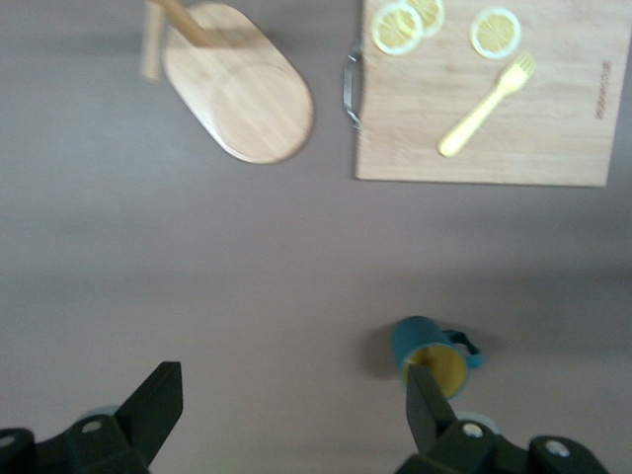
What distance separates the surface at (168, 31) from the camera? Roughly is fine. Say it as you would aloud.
forty-nine centimetres
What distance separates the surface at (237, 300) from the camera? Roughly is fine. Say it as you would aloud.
fifty-six centimetres
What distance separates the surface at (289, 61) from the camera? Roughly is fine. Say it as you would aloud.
fifty centimetres
